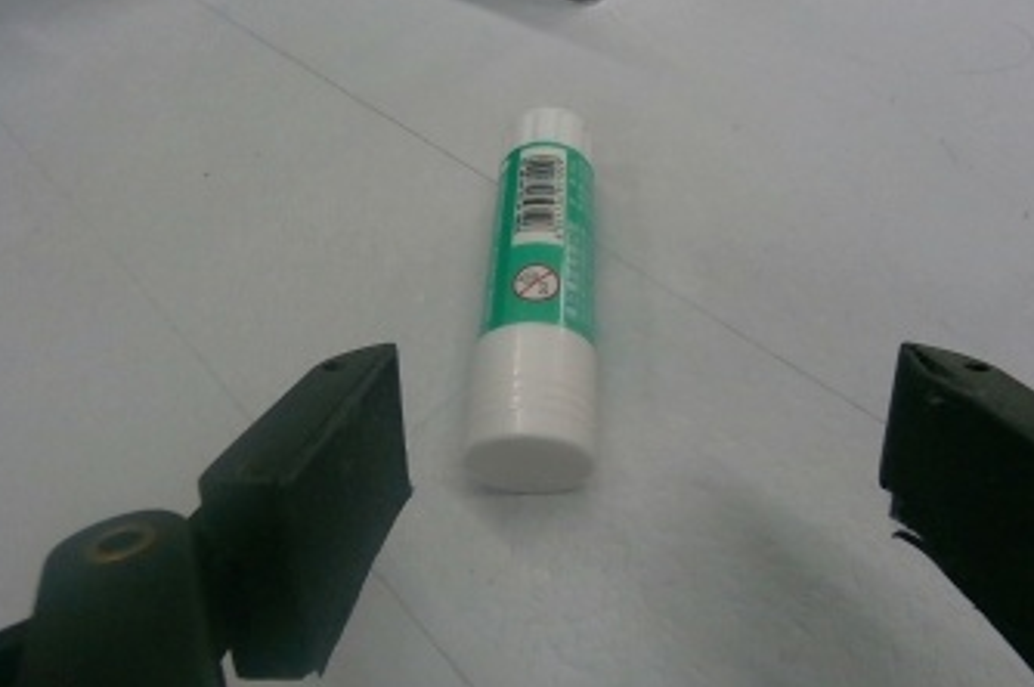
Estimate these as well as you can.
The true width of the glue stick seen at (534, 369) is 22 mm.
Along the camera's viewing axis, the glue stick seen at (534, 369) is 129 mm out.
